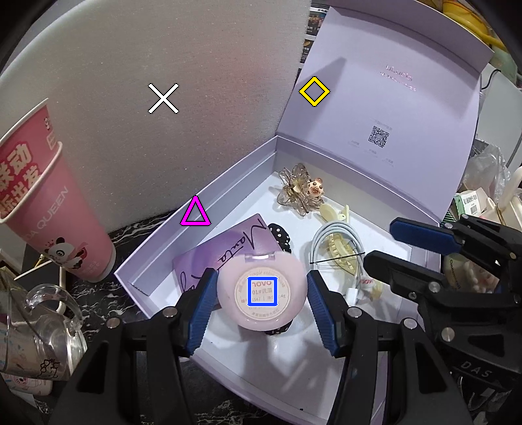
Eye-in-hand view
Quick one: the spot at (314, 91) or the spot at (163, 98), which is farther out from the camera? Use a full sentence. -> Comparing the spot at (163, 98) with the spot at (314, 91), the object at greater depth is the spot at (314, 91).
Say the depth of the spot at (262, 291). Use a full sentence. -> The z-distance from the camera to the spot at (262, 291) is 11.0 centimeters.
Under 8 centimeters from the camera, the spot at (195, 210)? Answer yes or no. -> No.
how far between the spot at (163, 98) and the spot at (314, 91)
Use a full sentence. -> The spot at (163, 98) and the spot at (314, 91) are 16.2 centimeters apart.
